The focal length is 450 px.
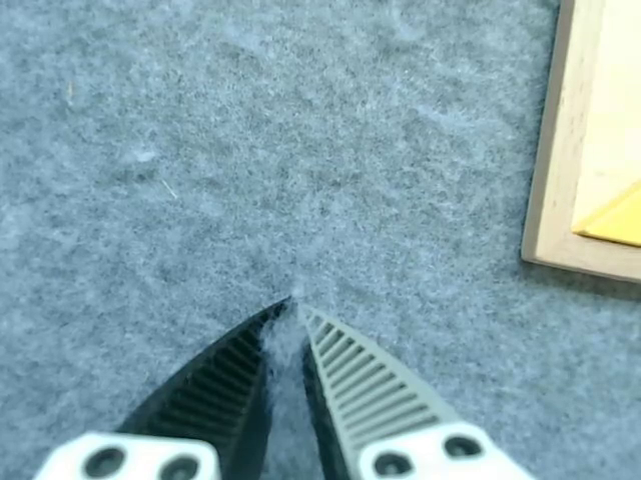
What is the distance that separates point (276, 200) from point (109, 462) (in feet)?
0.244

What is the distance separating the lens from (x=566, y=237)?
121 mm

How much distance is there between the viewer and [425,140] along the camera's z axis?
12.8cm

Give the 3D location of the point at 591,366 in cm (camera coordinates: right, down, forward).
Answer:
(7.5, 3.5, 12.5)

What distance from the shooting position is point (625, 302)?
0.414 ft

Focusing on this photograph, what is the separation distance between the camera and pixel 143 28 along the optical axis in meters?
0.131

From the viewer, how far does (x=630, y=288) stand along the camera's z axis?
0.127 m

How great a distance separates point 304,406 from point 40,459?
0.242 feet

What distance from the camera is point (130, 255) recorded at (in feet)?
0.414

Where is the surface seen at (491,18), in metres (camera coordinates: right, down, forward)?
(0.049, -0.063, 0.130)

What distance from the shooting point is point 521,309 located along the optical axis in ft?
0.412

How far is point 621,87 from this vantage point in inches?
5.02

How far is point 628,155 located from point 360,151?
0.075m

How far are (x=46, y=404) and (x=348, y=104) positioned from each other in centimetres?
11.7

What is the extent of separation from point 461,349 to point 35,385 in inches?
4.60

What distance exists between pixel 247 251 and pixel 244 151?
1.11 inches

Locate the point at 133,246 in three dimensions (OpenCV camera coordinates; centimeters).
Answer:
(-5.2, 0.2, 12.7)

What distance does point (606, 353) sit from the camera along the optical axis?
125 mm
